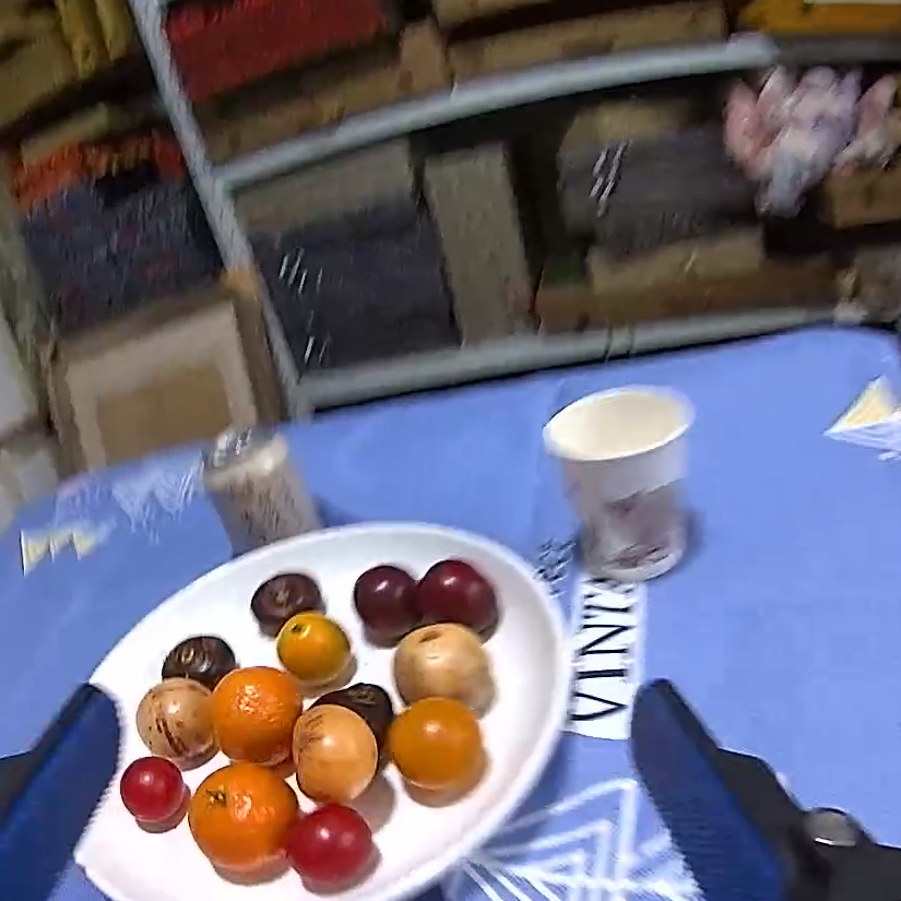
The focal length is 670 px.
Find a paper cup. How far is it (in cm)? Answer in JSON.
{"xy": [644, 530], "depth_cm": 32.1}
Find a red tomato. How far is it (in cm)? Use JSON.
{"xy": [153, 791], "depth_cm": 27.1}
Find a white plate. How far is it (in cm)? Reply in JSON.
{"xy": [158, 875], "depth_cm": 24.8}
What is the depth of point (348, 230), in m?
1.306
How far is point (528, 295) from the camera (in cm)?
130.6
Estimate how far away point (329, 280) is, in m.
1.375
